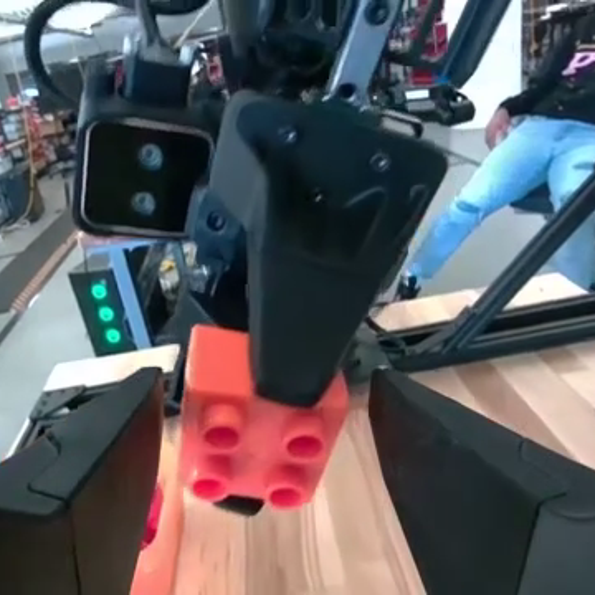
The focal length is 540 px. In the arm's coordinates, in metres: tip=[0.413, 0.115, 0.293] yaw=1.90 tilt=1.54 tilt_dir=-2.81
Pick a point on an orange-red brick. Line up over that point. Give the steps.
Orange-red brick: at (248, 425)
Going straight down, the gripper lands at: (288, 451)
Offset right in the picture ≈ -0.008 m
Offset up in the picture ≈ 0.008 m
Picture right, in the arm's axes = (cos(yaw), sin(yaw)) = (cos(1.90), sin(1.90)) = (-0.323, 0.946)
Picture up, in the arm's axes = (-sin(yaw), cos(yaw)) = (-0.946, -0.323)
Move = offset right × picture right + offset up × picture up = -0.008 × (-0.323, 0.946) + 0.008 × (-0.946, -0.323) = (-0.005, -0.010) m
New position = tip + move = (0.413, 0.115) + (-0.005, -0.010) = (0.408, 0.105) m
Length of the move = √((-0.005)² + (-0.010)²) = 0.011 m
Lined up to begin with (within 0.02 m)? 0.011 < 0.02, so yes
